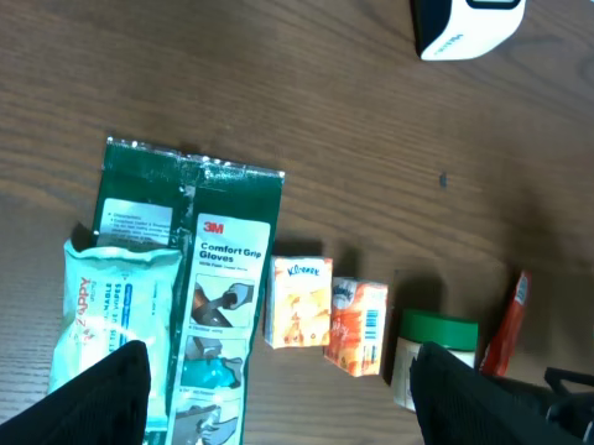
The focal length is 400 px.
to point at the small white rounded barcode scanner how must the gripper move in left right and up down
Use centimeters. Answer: right 16.6 cm, then up 7.3 cm
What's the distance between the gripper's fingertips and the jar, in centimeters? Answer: 28.8 cm
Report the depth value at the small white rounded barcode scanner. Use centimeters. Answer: 35.7 cm
